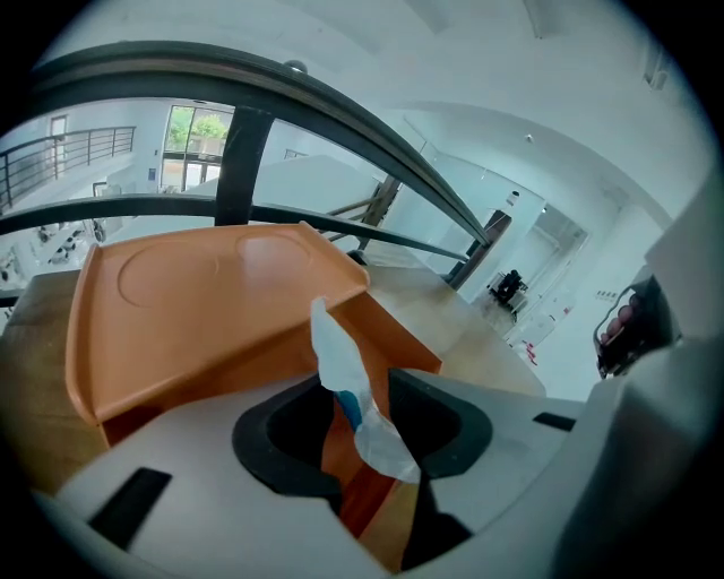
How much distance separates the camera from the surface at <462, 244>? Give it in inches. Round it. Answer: 136
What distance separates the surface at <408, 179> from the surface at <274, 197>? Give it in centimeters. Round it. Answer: 168
